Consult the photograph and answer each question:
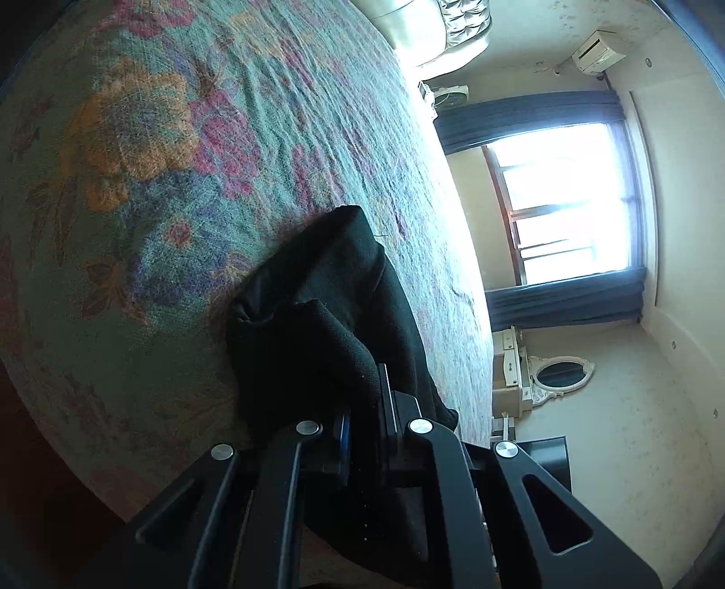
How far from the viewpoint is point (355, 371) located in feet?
0.341

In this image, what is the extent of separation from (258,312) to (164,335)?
4.6cm

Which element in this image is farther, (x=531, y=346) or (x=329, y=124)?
(x=531, y=346)

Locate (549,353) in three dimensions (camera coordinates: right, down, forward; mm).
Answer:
(2282, 583, 2807)

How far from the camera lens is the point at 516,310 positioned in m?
2.953

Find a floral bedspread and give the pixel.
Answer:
(136, 159)

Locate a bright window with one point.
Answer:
[567,199]

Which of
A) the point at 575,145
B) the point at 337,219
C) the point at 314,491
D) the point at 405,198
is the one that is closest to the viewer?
the point at 314,491

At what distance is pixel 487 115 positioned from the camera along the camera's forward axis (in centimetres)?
209.0

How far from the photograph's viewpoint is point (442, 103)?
194.8 cm

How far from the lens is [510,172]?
2531 millimetres

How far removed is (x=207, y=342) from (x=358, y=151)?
0.272 meters

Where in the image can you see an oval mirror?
(560, 374)

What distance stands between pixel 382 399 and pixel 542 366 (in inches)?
135.18

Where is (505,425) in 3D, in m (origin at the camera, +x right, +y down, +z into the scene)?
(1.237, 1.040, 2.022)

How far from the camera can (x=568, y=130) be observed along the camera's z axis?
1964 millimetres

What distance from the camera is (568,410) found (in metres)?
2.080

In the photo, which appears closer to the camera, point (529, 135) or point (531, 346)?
point (529, 135)

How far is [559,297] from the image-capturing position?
2.686 meters

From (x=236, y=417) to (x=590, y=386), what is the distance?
3320 millimetres
